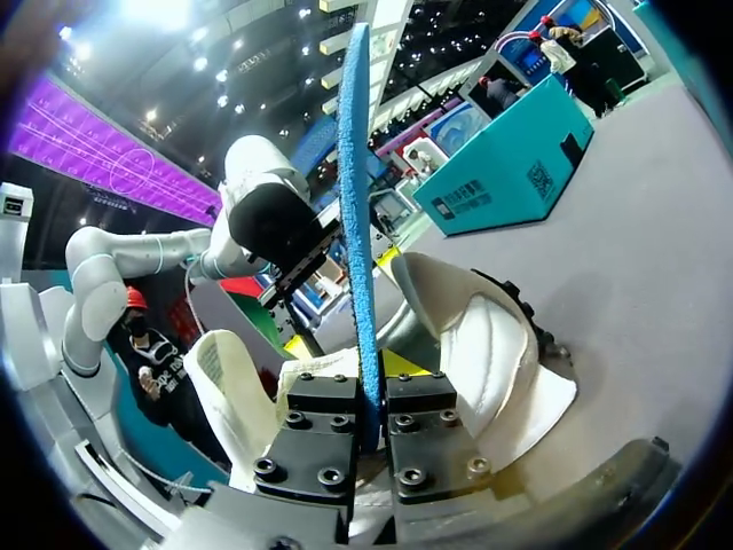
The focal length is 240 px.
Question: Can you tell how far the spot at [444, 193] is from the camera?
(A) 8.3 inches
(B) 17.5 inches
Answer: (B) 17.5 inches

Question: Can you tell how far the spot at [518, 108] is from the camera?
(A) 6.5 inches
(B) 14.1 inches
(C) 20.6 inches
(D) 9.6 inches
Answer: (D) 9.6 inches

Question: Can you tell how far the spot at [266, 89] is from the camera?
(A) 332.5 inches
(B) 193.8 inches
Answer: (B) 193.8 inches

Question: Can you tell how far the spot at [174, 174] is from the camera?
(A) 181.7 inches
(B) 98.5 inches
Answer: (A) 181.7 inches

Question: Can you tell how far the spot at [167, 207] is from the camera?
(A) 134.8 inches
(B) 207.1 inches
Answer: (B) 207.1 inches

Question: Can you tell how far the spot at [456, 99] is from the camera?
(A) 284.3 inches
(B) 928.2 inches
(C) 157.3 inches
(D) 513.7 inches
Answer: (A) 284.3 inches

